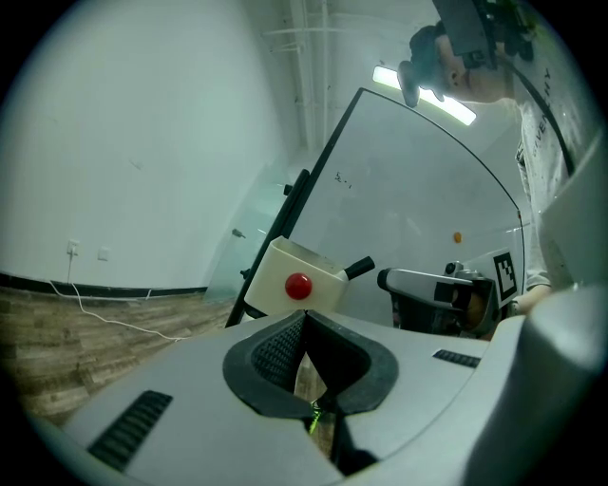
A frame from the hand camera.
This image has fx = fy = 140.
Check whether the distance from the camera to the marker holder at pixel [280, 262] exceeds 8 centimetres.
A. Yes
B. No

A. Yes

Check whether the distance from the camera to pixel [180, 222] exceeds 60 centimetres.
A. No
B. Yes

B. Yes

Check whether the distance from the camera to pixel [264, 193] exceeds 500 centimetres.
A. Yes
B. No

B. No

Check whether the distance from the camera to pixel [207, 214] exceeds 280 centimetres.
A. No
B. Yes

A. No

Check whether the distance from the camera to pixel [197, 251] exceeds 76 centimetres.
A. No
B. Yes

B. Yes

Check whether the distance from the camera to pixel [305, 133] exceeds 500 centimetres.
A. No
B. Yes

A. No

